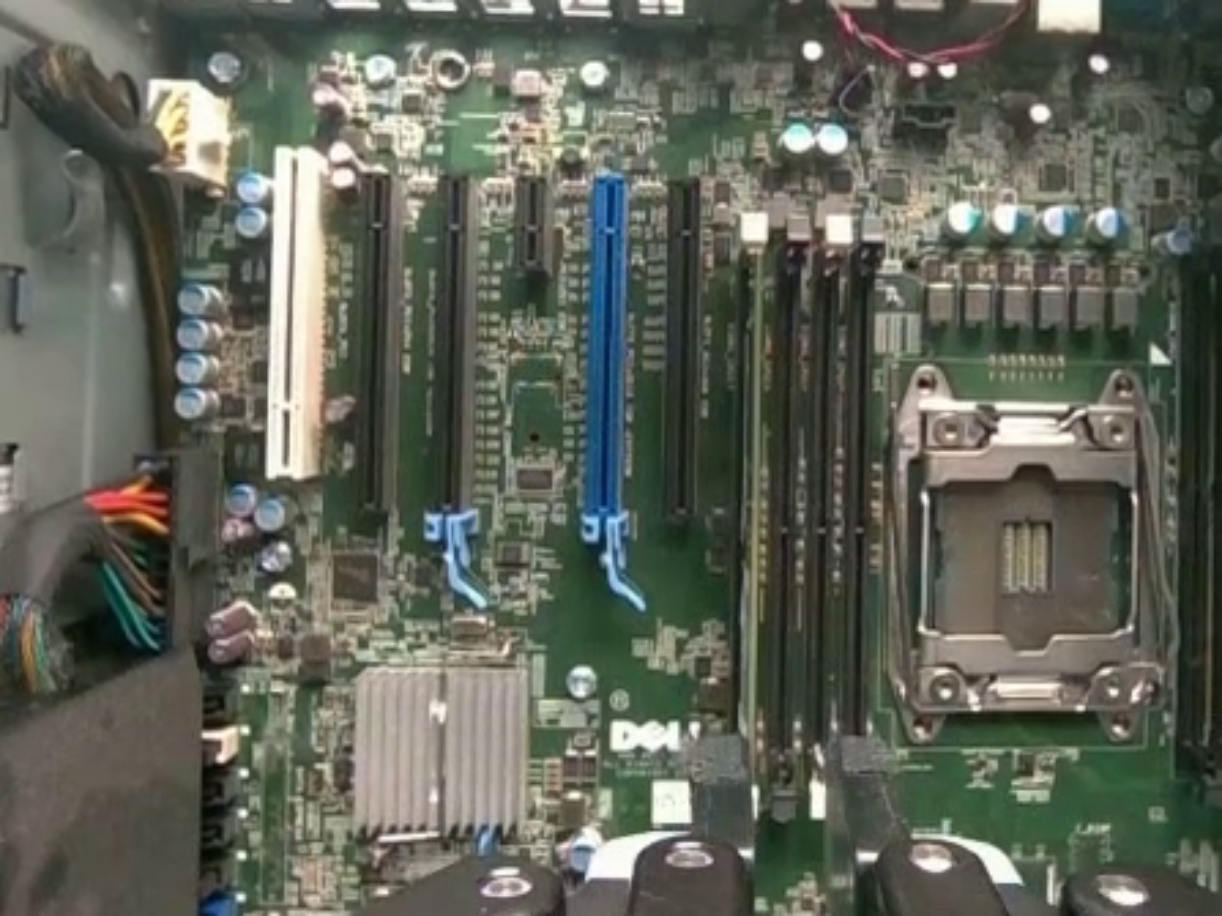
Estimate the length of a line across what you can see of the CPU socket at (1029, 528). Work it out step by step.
Physical size ≈ 8.5 cm
Opposite edges: (1029, 403), (1029, 712)
Size in pixels = 712 − 403 = 309 px
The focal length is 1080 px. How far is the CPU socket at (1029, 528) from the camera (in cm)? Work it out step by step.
Distance = focal length × physical size ÷ size in pixels = 1080 × 8.5 ÷ 309 = 29.7 cm
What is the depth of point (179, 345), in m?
0.29
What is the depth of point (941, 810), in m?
0.30
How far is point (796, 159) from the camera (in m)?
0.30
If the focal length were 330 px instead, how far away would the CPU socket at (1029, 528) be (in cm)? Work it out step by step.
Distance = focal length × physical size ÷ size in pixels = 330 × 8.5 ÷ 309 = 9.1 cm
